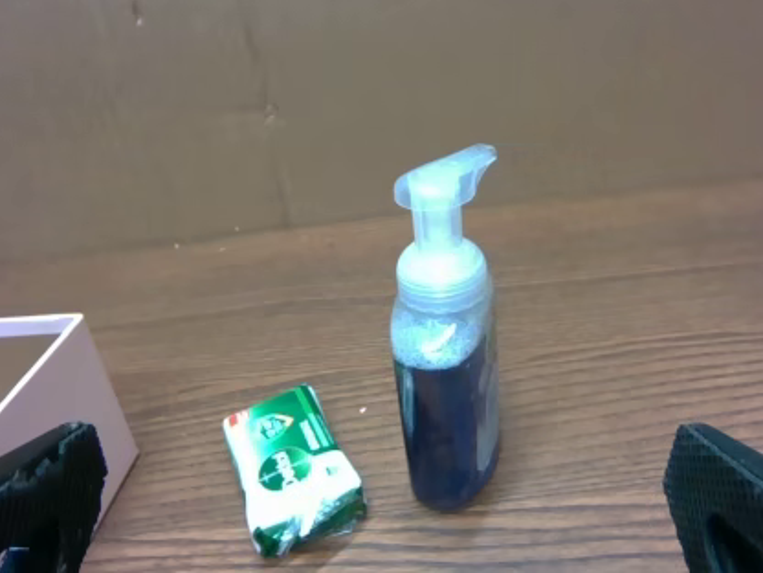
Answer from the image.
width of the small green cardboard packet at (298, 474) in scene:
5.3 centimeters.
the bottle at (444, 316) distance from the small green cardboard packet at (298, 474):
11.4 centimeters.
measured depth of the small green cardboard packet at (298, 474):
29.9 centimeters.
